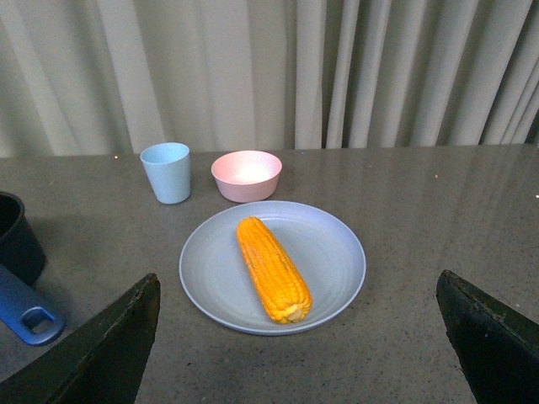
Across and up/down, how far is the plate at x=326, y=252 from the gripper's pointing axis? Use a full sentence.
It's 2.6 inches to the right and 8.2 inches down in the gripper's frame.
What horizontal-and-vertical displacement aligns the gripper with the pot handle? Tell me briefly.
You'd go 8.0 inches to the left and 5.5 inches down.
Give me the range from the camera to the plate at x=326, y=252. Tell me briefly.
Approximately 17.6 inches.
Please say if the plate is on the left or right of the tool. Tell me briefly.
Right, I think.
